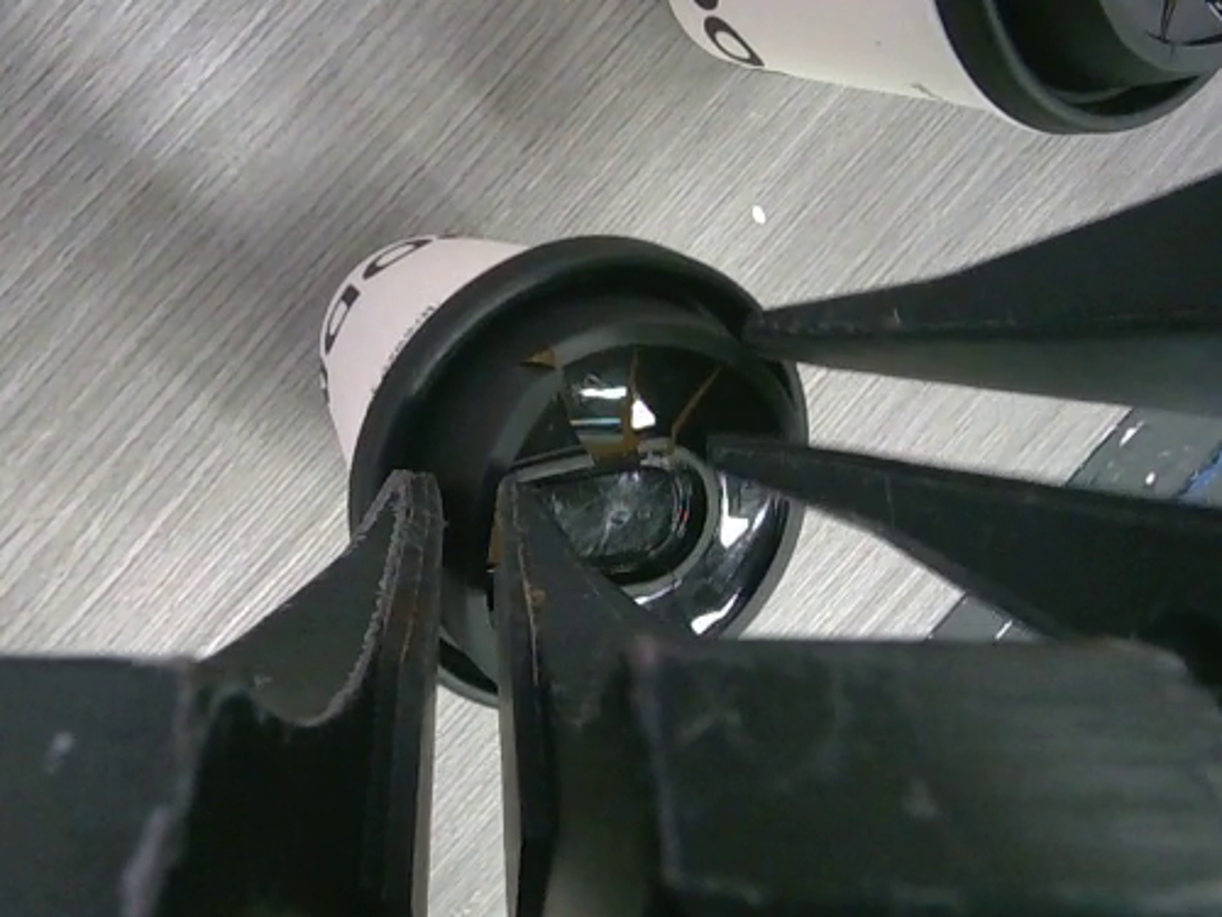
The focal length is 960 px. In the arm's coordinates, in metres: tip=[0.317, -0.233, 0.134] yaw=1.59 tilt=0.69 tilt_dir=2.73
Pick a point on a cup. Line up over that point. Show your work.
Cup: pixel (578, 365)
Where the gripper would land: (464, 494)
Offset right in the image ≈ 0.019 m
Offset up in the image ≈ 0.019 m
Image right, in the arm's axes = (cos(yaw), sin(yaw)) = (cos(1.59), sin(1.59)) = (-0.019, 1.000)
Image up, in the arm's axes = (-sin(yaw), cos(yaw)) = (-1.000, -0.019)
Move = offset right × image right + offset up × image up = 0.019 × (-0.019, 1.000) + 0.019 × (-1.000, -0.019) = (-0.019, 0.019) m
Goal = tip + move = (0.317, -0.233) + (-0.019, 0.019) = (0.298, -0.214) m
Length of the move = √((-0.019)² + 0.019²) = 0.027 m
Already lined up (within 0.02 m)? 0.027 ≥ 0.02, so no
